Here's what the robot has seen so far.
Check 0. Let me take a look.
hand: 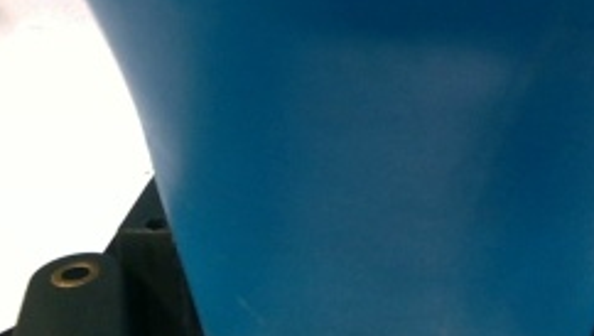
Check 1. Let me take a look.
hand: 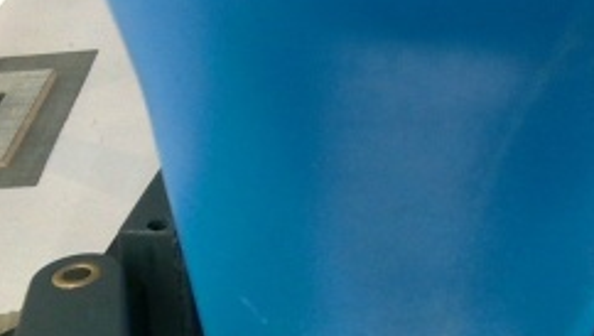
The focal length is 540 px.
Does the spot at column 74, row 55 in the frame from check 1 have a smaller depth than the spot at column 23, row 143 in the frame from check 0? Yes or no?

no

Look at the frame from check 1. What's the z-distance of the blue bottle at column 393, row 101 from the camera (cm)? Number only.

4.2

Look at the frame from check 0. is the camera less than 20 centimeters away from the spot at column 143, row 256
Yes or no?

yes

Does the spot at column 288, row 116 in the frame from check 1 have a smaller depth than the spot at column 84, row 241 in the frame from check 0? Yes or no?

yes

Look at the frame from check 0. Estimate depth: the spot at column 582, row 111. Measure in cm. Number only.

4.3

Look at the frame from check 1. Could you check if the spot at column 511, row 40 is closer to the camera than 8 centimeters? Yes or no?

yes

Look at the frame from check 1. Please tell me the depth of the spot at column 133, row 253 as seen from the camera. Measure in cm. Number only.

8.1

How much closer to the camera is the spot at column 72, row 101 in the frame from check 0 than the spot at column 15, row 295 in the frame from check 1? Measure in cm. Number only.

82.4

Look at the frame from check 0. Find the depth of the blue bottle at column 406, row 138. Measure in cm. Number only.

4.4

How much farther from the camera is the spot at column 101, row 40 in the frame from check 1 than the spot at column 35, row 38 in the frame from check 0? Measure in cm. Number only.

147.0

